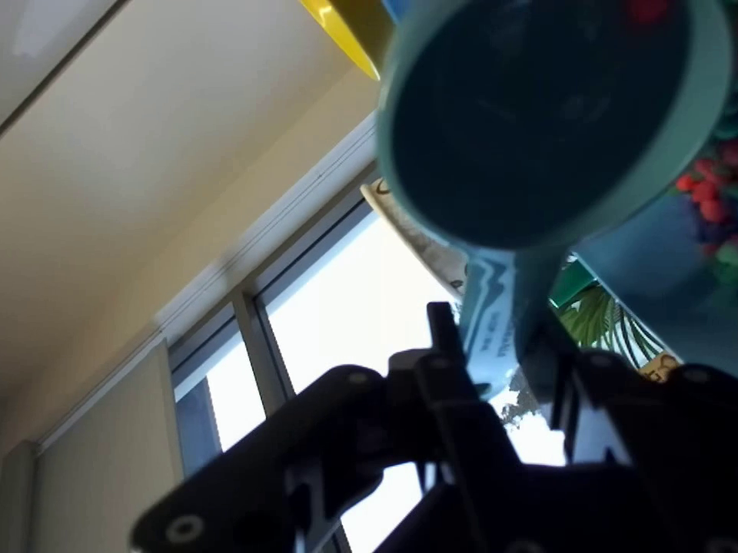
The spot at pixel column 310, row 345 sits 1.843 meters from the camera.
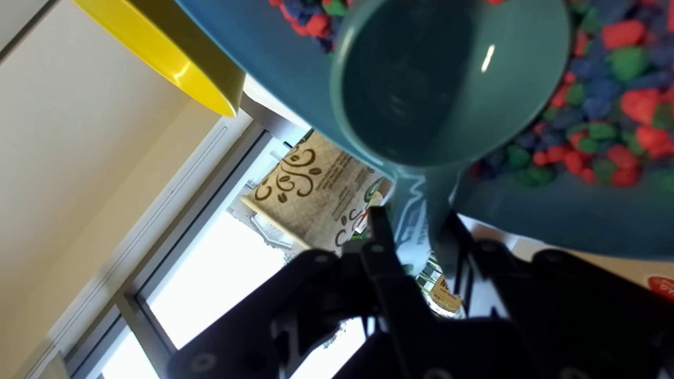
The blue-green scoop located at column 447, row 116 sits 0.130 meters from the camera.
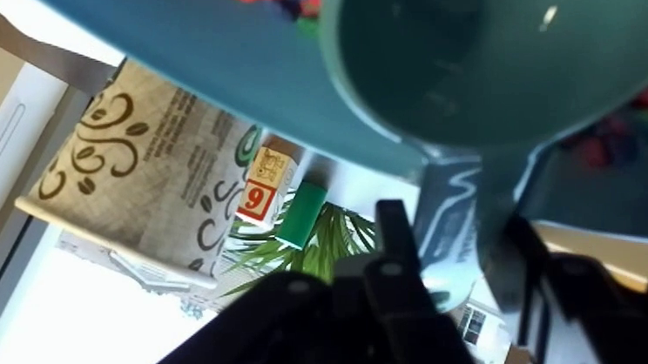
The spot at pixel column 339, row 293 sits 0.127 meters from the camera.
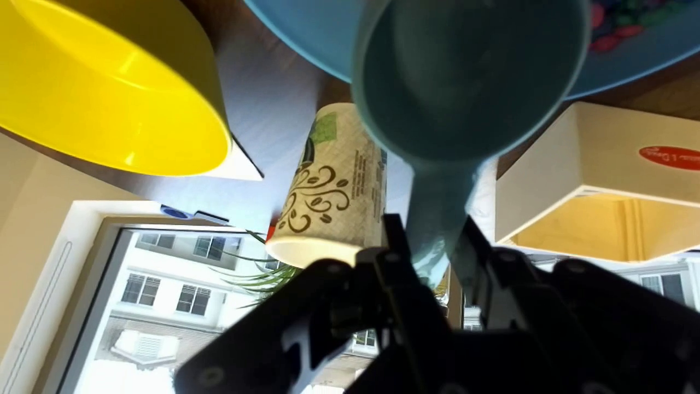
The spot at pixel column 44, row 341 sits 1.271 meters from the camera.
